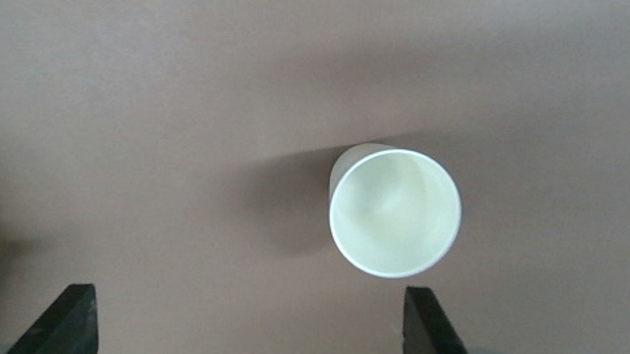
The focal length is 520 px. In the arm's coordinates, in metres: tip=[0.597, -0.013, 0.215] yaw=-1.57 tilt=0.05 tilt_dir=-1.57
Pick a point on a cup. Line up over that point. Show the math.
Cup: pixel (393, 198)
Spot straight below the gripper: (252, 177)
Error right in the picture: about 0.102 m
Error up in the picture: about -0.017 m
Picture right, in the arm's axes = (cos(yaw), sin(yaw)) = (cos(-1.57), sin(-1.57)) = (0.001, -1.000)
Picture up, in the arm's axes = (-sin(yaw), cos(yaw)) = (1.000, 0.001)
Move = error right * picture right + error up * picture up = 0.102 * (0.001, -1.000) + (-0.017) * (1.000, 0.001) = (-0.017, -0.102) m
Target = tip + move = (0.597, -0.013) + (-0.017, -0.102) = (0.580, -0.115) m
Distance to move = sqrt((-0.017)^2 + (-0.102)^2) = 0.103 m
Lined up already (within 0.02 m)? 0.103 >= 0.02, so no
